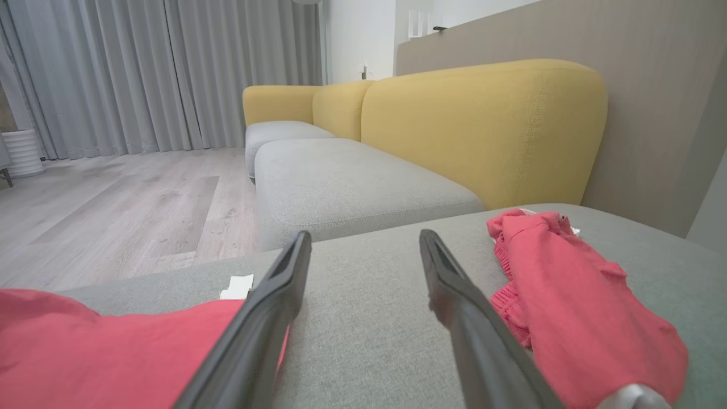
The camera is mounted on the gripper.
How far does the yellow backrest at column 483, row 124 lie from the point of view of this shot, in millimetres?
Answer:
Estimated at 774 millimeters.
What's the depth to the surface at column 141, row 390, in millimetres?
Answer:
168 millimeters from the camera.
How far away from the viewer does the surface at column 558, row 186 sit, in millimetres?
Answer:
It's about 741 millimeters away.
Who is nearer to the camera, the surface at column 341, row 379 or the surface at column 352, row 322?
Answer:
The surface at column 341, row 379, I think.
